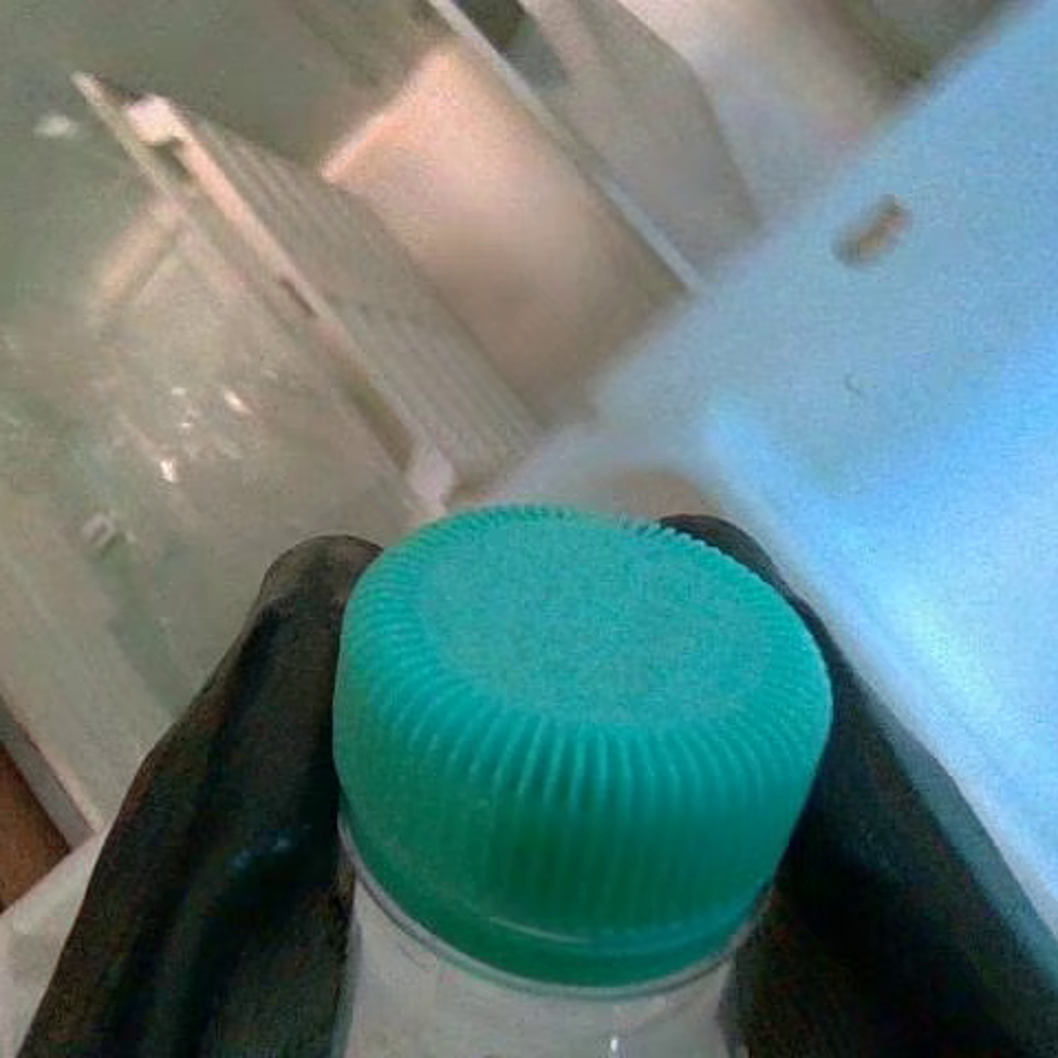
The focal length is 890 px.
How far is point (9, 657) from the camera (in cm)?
49.1
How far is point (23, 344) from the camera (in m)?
0.582
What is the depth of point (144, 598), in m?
0.554
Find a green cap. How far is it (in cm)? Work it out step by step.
Position in the image: (580, 704)
Endpoints: (335, 712), (811, 784)
Apparent size = √((811 − 335)² + (784 − 712)²) = 481 px
Real size ≈ 3.2 cm
Depth = focal length × real size ÷ apparent size = 890 × 3.2 ÷ 481 = 5.9 cm
